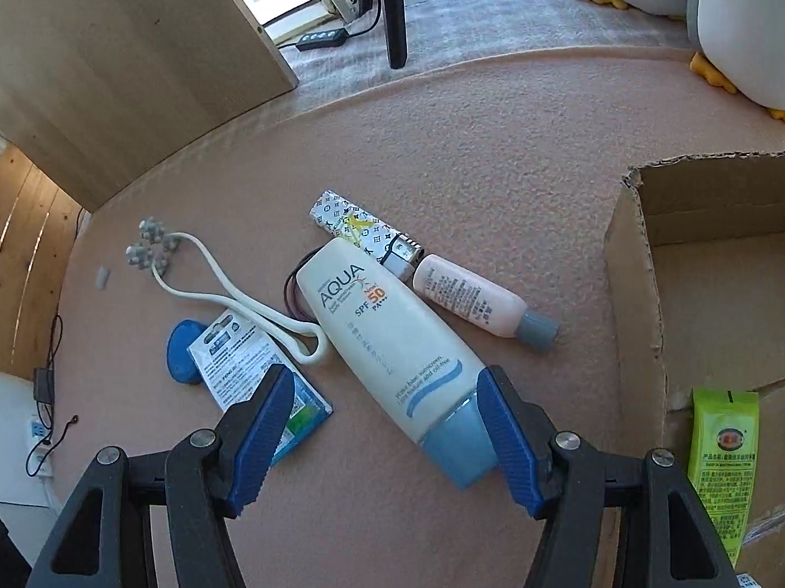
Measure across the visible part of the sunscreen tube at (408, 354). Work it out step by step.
Physical size ≈ 4.6 cm
Endpoints: (368, 392), (444, 322)
Size in the image = √((444 - 368)² + (392 - 322)²) = 103 px
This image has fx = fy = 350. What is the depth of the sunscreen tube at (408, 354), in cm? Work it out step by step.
Depth = focal length × physical size / size in the image = 350 × 4.6 / 103 = 15.6 cm
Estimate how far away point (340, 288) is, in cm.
17.4
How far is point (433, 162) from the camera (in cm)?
20.6
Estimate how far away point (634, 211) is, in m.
0.088
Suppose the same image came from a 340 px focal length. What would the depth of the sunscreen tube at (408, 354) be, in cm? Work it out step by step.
Depth = focal length × physical size / size in the image = 340 × 4.6 / 103 = 15.2 cm
